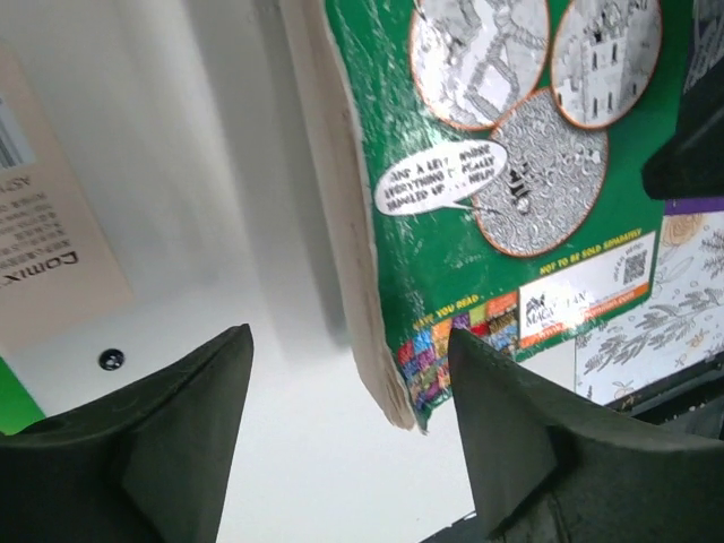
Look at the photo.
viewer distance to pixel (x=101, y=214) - 5.6 inches
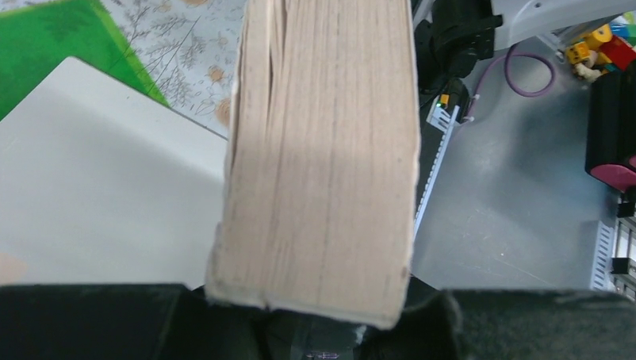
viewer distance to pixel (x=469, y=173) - 20.1 inches
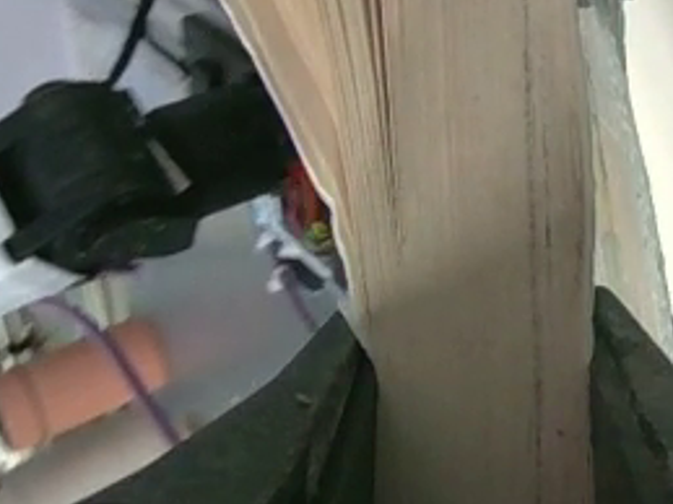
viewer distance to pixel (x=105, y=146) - 21.3 inches
